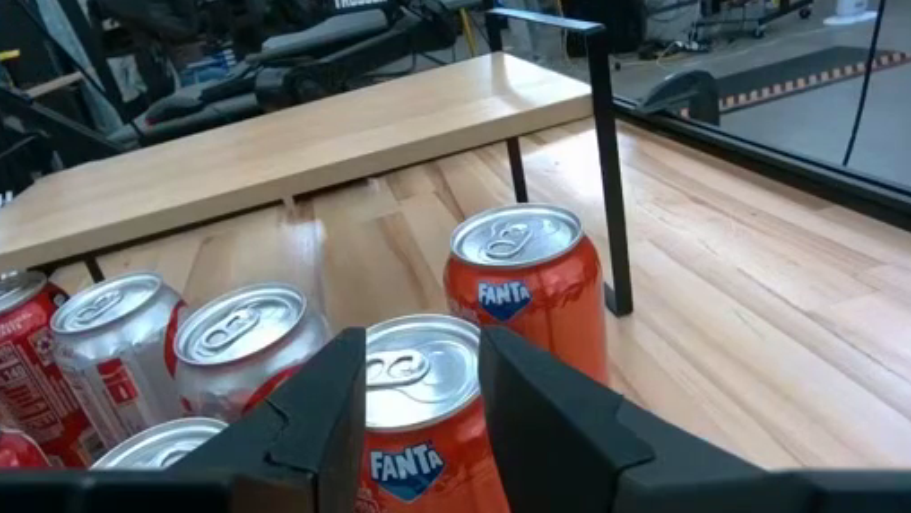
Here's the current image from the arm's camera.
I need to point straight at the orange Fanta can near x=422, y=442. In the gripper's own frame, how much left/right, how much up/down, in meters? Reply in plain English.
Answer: Move 0.003 meters right and 0.052 meters down.
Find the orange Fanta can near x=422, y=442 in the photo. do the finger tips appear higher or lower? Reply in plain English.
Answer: The finger tips are higher in the photo.
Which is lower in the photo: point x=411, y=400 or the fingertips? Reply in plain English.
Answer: In the photo, point x=411, y=400 appears lower than the fingertips.
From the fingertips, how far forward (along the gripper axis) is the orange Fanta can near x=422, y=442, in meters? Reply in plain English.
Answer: Around 0.035 meters forward.
